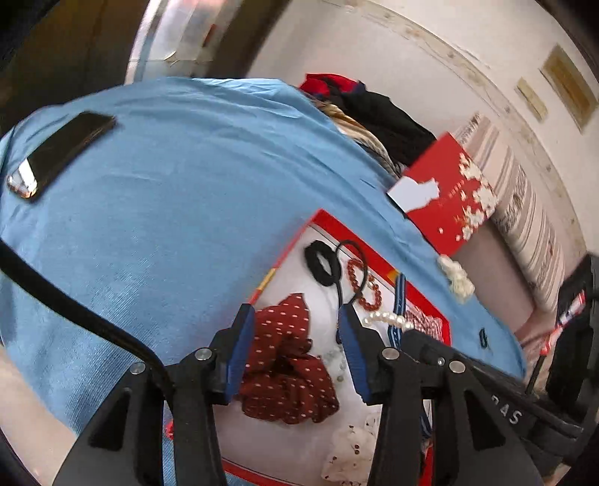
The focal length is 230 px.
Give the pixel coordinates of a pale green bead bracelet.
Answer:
(337,361)

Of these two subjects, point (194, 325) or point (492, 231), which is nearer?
point (194, 325)

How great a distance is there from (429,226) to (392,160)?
23.6cm

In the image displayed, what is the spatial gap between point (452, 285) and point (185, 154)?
536mm

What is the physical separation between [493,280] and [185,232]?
81.8cm

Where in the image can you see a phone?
(60, 153)

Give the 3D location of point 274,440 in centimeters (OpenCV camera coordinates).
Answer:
(-1.6, 13.0, 11.7)

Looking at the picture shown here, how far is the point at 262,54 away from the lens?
2.644 ft

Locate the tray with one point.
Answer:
[285, 254]

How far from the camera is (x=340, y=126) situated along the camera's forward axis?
0.591 m

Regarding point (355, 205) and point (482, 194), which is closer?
point (355, 205)

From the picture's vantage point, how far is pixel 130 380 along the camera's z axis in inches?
2.19

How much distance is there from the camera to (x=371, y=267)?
11.31 inches

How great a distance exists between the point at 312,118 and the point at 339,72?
478mm

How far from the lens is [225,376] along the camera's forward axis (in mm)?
68

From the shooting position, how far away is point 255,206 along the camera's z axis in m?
0.251

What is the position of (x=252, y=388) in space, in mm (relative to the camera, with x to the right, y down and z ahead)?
(-24, 74, 105)

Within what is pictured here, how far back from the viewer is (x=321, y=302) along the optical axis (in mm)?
214

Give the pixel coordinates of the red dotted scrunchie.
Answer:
(288, 359)

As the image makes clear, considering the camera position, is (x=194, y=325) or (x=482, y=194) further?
(x=482, y=194)

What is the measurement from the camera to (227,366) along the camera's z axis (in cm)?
7.2
